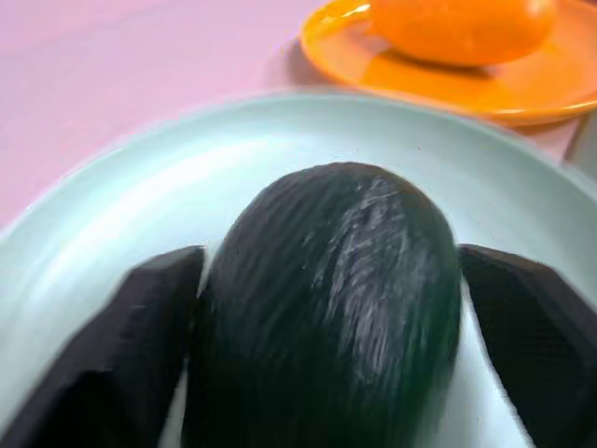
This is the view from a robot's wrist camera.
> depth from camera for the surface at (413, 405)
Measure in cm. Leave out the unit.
6.3
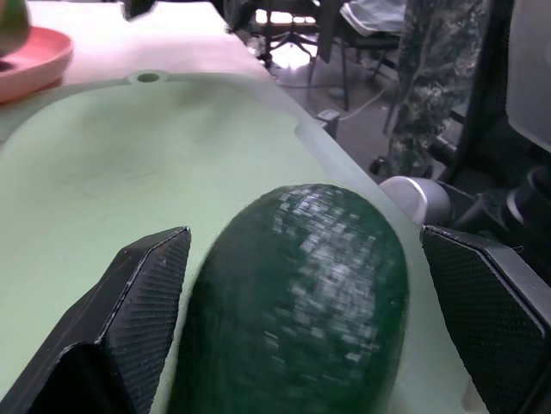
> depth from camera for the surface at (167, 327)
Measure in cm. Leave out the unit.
8.1
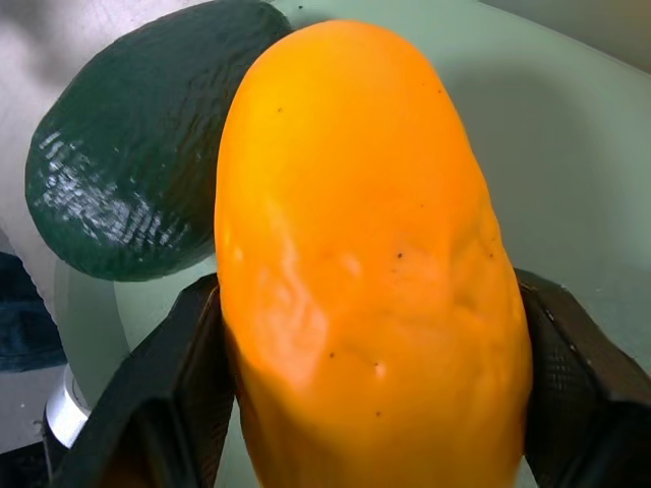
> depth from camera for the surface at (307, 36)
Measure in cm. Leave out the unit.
7.0
